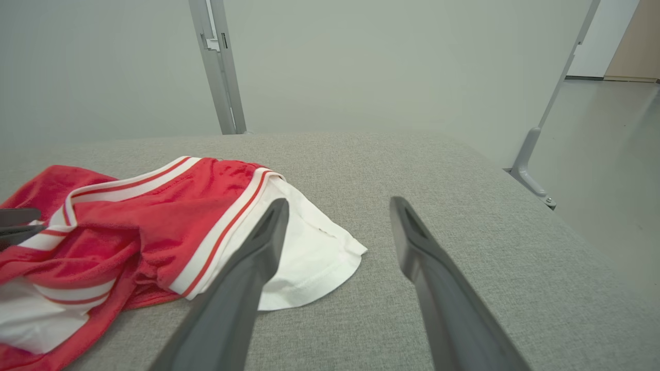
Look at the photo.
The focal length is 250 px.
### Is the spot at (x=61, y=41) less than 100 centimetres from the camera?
Yes.

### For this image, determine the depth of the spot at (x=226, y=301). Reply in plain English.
Relative to the camera, the spot at (x=226, y=301) sits at a depth of 6.6 centimetres.

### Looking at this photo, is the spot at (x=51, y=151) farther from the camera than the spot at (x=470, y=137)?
No.

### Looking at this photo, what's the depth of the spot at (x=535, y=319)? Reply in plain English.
The spot at (x=535, y=319) is at a depth of 19.3 centimetres.

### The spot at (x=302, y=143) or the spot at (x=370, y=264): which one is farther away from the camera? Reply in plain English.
Of the spot at (x=302, y=143) and the spot at (x=370, y=264), the camera is farther from the spot at (x=302, y=143).

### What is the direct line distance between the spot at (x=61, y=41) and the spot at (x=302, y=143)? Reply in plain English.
Taking depth into account, the spot at (x=61, y=41) and the spot at (x=302, y=143) are 67.7 centimetres apart.

